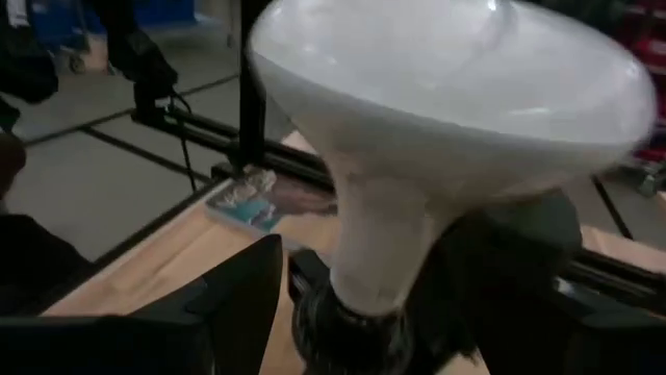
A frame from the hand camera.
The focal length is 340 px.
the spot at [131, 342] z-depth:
3.8 cm
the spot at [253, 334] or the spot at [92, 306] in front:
the spot at [253, 334]
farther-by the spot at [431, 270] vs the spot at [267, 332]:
9.3 cm
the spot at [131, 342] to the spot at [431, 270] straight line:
16.6 cm
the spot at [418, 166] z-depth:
9.4 cm
